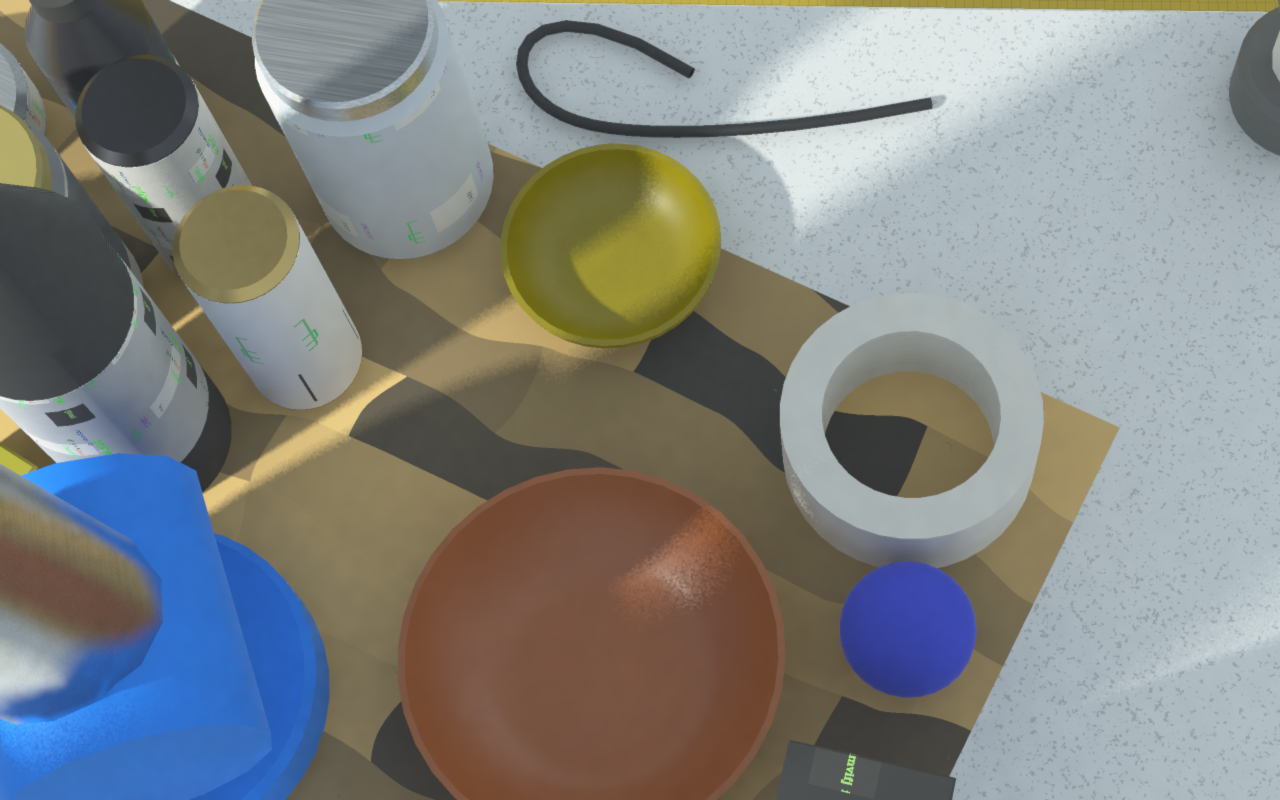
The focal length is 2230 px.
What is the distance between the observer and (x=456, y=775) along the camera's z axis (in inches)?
36.55

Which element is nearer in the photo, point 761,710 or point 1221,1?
point 761,710

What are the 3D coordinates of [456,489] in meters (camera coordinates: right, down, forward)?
(-0.083, 0.040, 1.007)

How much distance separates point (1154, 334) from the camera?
39.51 inches

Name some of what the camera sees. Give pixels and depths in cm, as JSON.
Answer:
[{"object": "can", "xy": [155, 143], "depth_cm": 93.0}]

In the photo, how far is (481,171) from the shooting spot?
1.03 metres

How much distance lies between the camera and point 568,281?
1033 mm

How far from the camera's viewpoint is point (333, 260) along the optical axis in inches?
41.44

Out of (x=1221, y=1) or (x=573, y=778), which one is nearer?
(x=573, y=778)

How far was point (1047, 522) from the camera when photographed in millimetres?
977

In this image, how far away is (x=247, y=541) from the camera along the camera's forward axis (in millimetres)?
1007

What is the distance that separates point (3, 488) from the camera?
2.431ft

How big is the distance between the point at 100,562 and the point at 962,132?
462mm

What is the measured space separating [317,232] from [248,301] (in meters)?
0.16

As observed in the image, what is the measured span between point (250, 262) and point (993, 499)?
323 millimetres

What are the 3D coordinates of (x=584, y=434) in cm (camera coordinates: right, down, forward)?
(-2.5, 1.6, 101.0)

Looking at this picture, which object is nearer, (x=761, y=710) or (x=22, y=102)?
(x=761, y=710)

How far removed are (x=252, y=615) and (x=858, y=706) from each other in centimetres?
26.3
